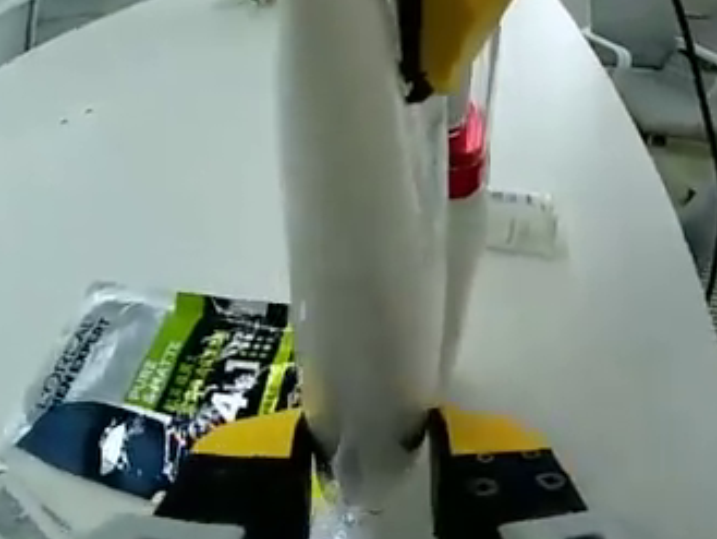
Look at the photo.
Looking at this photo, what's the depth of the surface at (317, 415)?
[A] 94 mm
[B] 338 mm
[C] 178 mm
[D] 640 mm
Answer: [A]
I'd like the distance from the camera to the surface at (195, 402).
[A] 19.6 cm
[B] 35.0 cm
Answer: [A]
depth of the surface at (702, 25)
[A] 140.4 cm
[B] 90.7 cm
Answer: [A]
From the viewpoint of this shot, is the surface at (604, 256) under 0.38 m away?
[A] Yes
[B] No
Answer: [A]
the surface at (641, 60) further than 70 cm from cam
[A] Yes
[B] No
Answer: [A]
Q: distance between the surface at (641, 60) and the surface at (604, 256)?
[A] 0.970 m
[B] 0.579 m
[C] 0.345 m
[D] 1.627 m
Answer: [D]
